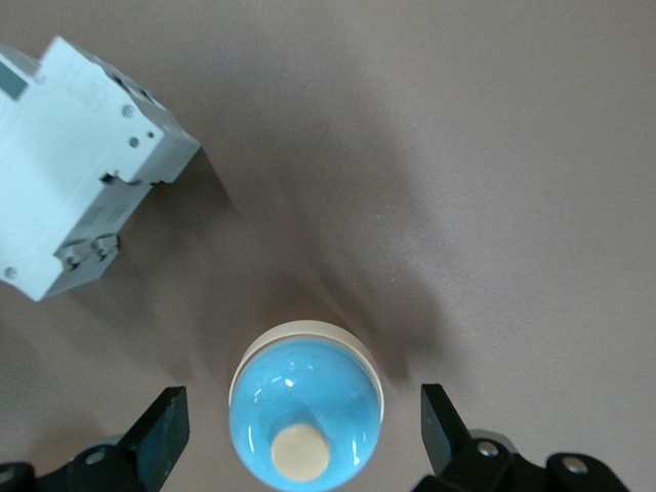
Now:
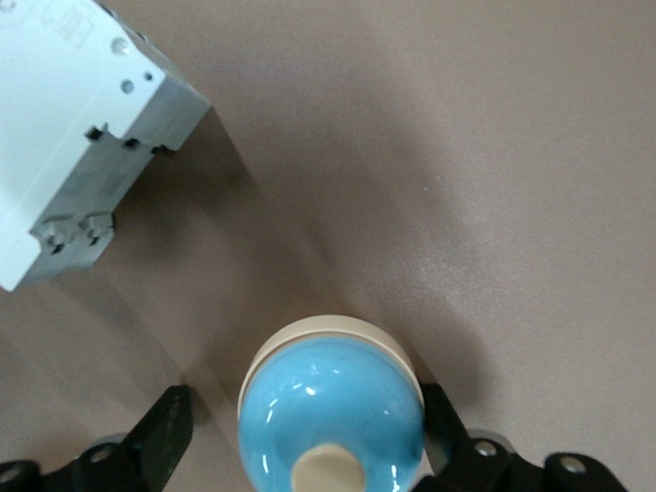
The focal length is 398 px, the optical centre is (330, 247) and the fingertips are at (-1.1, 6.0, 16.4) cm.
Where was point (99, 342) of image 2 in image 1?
[105, 342]
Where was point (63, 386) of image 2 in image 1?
[73, 380]
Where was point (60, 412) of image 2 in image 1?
[70, 402]
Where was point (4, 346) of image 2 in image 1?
[22, 346]
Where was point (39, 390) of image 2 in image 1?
[52, 383]
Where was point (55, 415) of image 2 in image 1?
[66, 404]
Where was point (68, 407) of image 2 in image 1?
[77, 397]
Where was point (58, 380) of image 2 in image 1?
[69, 375]
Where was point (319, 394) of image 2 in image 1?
[295, 385]
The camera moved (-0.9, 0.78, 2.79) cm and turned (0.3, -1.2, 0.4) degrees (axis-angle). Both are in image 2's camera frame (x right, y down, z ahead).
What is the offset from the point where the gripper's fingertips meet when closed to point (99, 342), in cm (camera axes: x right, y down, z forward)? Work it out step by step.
Same point in image 1: (105, 342)
Lens distortion: small
With the camera's turn undone = (105, 342) rotated by (-0.3, 1.2, -0.4) degrees = (116, 345)
Shift in x = 116 - 99 = 17 px
Pixels from centre = 116 - 330 = -214 px
Depth = (focal length × move right - pixels from centre × move ahead) / shift = (398 × (-0.9) - (-214) × 2.79) / 17 = (-358.2 - (-597.06)) / 17 = 238.86 / 17 = 14.1 cm
Right of the camera = (x - centre x) × depth / focal length = (99 - 330) × 14.1 / 398 = -8.2 cm
Down from the camera = (y - centre y) × depth / focal length = (342 - 247) × 14.1 / 398 = 3.4 cm
Offset = (right, down, depth) - fingertips = (-8.2, 3.4, 14.1) - (-1.1, 6.0, 16.4) = (-7.1, -2.6, -2.3) cm
Between the fingers? no
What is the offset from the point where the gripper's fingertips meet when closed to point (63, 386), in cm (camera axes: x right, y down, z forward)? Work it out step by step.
Same point in image 1: (73, 380)
Lens distortion: small
With the camera's turn undone = (73, 380) rotated by (-0.3, 1.2, -0.4) degrees = (85, 382)
Shift in x = 85 - 63 = 22 px
Pixels from centre = 85 - 330 = -245 px
Depth = (focal length × move right - pixels from centre × move ahead) / shift = (398 × (-0.9) - (-245) × 2.79) / 22 = (-358.2 - (-683.55)) / 22 = 325.35 / 22 = 14.8 cm
Right of the camera ≈ -10.1 cm
Down from the camera ≈ 5.3 cm
Offset = (right, down, depth) - fingertips = (-10.1, 5.3, 14.8) - (-1.1, 6.0, 16.4) = (-9.0, -0.7, -1.6) cm
Between the fingers? no
